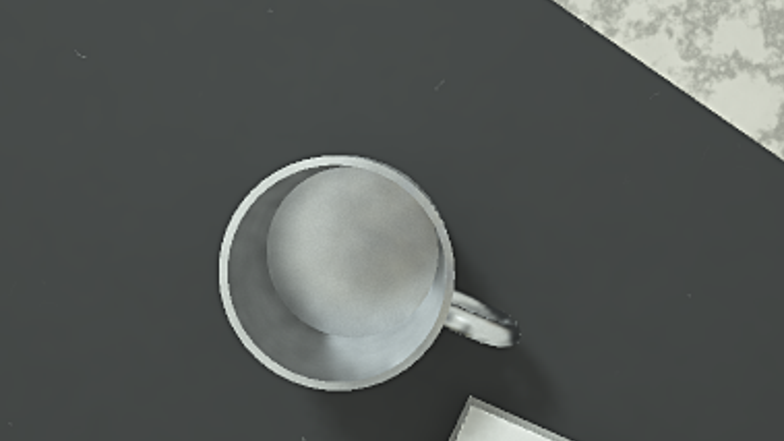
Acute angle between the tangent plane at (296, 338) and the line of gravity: 2°
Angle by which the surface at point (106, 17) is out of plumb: 90°
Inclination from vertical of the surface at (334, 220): 90°
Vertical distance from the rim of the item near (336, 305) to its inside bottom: 76 millimetres
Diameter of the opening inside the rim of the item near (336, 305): 83 millimetres
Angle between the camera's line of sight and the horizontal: 85°
